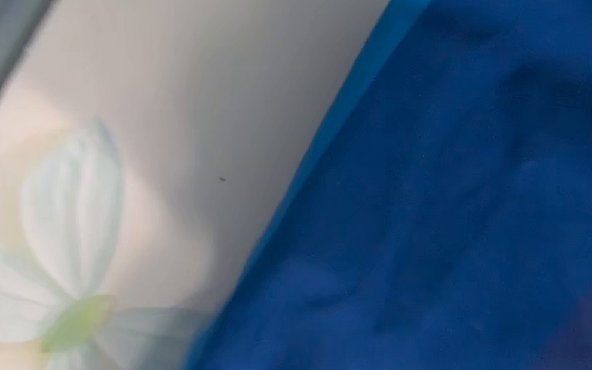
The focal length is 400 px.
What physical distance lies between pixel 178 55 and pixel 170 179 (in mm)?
40

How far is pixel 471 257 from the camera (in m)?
0.144

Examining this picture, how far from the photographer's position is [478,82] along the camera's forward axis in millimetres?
156

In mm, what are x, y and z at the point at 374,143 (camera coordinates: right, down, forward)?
(24, -12, 154)

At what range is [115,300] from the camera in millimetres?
133

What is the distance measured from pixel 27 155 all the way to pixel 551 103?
17.0cm

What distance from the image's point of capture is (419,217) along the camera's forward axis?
147mm

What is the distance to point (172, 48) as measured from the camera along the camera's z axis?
0.137m

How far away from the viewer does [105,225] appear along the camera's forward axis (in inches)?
5.15

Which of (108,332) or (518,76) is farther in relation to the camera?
(518,76)

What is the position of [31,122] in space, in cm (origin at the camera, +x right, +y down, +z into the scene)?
(-9.0, -2.1, 12.1)

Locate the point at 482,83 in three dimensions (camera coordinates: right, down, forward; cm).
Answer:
(5.6, -2.9, 15.6)

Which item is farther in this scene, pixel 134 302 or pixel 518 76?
pixel 518 76

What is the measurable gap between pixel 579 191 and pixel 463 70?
0.047 metres

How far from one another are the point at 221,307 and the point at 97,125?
0.251ft

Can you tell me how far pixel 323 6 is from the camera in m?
0.152

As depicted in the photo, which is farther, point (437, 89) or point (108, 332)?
point (437, 89)

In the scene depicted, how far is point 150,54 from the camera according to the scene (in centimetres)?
13.4

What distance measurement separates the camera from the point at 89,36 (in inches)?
4.99

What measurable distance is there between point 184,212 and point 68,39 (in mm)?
68

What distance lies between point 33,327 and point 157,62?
100 millimetres
